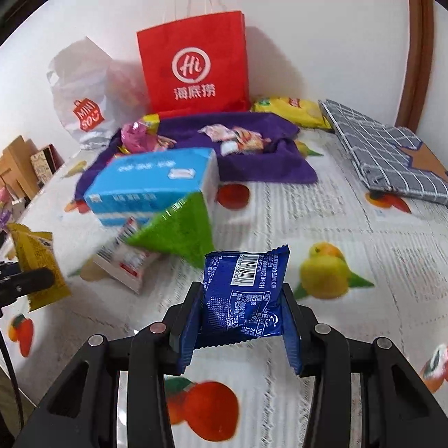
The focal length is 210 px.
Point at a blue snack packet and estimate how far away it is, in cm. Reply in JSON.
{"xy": [246, 293], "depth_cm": 10.3}
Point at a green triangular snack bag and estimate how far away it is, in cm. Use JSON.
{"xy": [181, 231], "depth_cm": 17.5}
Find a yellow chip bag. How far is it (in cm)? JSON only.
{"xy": [291, 110], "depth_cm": 40.6}
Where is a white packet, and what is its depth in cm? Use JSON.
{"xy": [126, 258], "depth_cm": 18.1}
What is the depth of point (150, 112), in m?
0.444
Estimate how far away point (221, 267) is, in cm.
11.4
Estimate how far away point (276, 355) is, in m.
0.141
